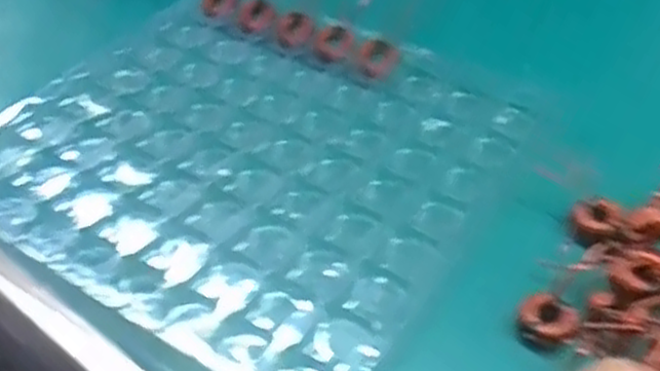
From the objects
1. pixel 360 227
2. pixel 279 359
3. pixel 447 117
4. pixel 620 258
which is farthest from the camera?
pixel 447 117

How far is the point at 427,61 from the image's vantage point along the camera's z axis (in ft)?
1.825

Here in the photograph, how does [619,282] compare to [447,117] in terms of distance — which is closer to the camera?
[619,282]

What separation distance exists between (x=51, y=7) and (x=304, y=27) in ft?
0.777

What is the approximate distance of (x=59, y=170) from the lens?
1.526 ft

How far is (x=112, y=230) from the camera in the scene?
17.20 inches

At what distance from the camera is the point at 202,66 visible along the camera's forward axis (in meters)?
0.556

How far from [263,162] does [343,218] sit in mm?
65

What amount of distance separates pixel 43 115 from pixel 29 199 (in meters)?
0.074

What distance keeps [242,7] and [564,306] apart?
327mm

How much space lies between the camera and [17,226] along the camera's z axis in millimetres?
430

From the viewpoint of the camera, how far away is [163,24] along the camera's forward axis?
584mm

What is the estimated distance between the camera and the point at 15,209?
0.439 meters

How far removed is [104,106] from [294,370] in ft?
0.776

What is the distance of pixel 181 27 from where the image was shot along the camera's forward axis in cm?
58.8

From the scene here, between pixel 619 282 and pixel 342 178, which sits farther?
pixel 342 178

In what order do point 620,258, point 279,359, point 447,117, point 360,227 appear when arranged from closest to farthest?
point 279,359
point 620,258
point 360,227
point 447,117

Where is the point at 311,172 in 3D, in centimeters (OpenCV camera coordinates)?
(-1.1, -0.8, 47.3)

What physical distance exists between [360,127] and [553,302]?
0.167 m

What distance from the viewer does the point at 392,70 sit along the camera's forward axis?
55.2 centimetres

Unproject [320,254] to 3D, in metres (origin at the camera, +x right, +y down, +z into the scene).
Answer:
(-0.005, 0.037, 0.436)

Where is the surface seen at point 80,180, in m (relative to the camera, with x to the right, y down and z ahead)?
(-0.147, -0.003, 0.461)

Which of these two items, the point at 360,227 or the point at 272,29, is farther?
the point at 272,29
